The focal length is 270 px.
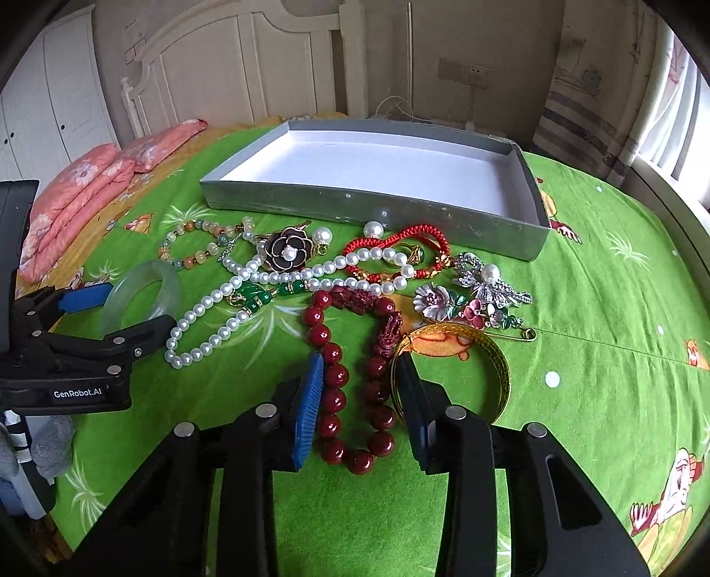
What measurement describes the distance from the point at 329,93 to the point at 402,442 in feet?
3.71

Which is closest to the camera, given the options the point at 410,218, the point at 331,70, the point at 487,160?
the point at 410,218

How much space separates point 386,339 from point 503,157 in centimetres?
26.4

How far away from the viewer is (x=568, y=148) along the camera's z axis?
0.48 metres

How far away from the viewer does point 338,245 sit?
187mm

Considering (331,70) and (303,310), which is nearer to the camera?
(303,310)

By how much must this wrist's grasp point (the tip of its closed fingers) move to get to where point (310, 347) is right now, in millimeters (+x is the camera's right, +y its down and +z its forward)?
(-26, -8, 11)

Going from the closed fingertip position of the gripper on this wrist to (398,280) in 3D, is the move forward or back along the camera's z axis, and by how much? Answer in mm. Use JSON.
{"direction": "forward", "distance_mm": 24}

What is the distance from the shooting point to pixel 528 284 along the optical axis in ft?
0.52

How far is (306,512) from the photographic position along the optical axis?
0.09m

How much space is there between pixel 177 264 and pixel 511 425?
24.5 cm

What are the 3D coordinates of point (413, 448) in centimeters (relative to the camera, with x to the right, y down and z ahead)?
(1.8, 4.8, 7.5)

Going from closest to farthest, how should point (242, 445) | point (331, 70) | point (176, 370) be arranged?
point (242, 445), point (176, 370), point (331, 70)

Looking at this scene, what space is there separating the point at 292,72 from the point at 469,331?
3.783ft

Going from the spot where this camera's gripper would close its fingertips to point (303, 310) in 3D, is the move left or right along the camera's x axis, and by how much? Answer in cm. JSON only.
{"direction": "left", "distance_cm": 3.2}

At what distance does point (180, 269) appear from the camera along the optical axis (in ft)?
0.60

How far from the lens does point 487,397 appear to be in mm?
117

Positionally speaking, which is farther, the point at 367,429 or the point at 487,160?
the point at 487,160

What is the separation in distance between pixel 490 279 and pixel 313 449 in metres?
0.13

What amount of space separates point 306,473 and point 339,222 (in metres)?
0.17

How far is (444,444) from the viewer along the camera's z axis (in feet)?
0.23

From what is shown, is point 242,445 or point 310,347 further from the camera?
point 310,347

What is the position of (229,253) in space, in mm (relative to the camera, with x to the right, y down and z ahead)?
(-97, -31, 190)

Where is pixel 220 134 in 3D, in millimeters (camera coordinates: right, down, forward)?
(-596, -698, 942)

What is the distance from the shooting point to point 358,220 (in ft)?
0.64

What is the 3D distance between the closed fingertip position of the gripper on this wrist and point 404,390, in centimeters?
3.7

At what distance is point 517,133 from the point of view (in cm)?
77.3
